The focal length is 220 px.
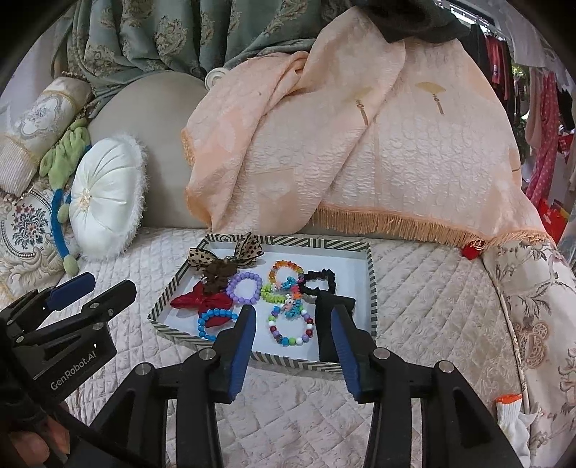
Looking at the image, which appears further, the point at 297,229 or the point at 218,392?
the point at 297,229

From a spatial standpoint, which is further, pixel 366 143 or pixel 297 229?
pixel 297 229

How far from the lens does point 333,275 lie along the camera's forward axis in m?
0.36

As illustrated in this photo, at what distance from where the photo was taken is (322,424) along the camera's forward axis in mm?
195

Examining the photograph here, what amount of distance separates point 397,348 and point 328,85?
0.54m

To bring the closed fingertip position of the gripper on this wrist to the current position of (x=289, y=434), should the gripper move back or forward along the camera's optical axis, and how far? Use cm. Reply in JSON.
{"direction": "forward", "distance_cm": 5.9}

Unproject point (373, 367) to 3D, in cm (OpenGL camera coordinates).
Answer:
(3.1, -4.2, -7.2)

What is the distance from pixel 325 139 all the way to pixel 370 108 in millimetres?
110

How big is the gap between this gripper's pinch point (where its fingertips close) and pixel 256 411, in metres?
0.17

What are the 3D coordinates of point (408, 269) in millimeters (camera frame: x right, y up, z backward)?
(220, -26, -372)

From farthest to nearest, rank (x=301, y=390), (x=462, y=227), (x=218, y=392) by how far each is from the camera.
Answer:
1. (x=462, y=227)
2. (x=301, y=390)
3. (x=218, y=392)

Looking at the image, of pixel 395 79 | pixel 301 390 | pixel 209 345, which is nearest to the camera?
pixel 301 390

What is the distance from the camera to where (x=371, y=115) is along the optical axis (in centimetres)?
32.5

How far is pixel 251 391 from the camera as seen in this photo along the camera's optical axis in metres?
0.23

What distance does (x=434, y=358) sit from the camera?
234 mm

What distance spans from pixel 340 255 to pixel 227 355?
351mm

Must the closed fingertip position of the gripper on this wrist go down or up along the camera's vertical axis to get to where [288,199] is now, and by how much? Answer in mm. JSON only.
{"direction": "up", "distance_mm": 146}

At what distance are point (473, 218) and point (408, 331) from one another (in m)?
0.32

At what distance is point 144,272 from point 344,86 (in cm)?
62.0

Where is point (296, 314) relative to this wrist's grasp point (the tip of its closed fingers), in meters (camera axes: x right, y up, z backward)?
(0.009, -0.051, -0.192)

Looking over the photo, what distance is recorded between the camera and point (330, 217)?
434 millimetres

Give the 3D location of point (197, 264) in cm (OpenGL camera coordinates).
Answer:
(-17.4, -1.7, -39.7)

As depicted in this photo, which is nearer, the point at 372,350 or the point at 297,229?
the point at 372,350

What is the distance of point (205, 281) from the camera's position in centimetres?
36.7

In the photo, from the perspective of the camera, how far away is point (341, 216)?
422 millimetres

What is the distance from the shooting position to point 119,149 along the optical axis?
42.8 centimetres

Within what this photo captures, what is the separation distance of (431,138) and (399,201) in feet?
0.49
